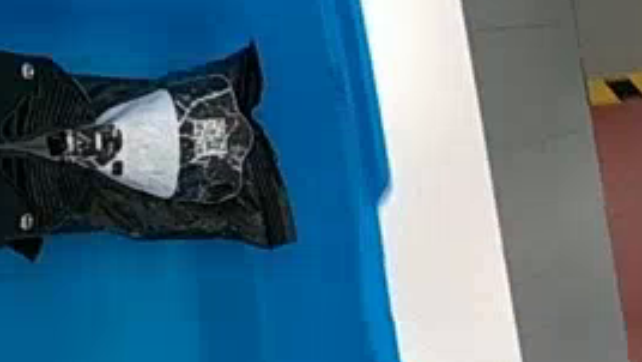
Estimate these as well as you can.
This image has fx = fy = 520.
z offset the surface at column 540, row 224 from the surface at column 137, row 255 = 166.0 cm.
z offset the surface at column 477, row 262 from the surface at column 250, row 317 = 12.4 cm.
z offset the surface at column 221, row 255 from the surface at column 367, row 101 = 4.1 cm.
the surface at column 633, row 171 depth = 237.3 cm.
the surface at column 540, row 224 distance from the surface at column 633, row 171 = 77.0 cm.
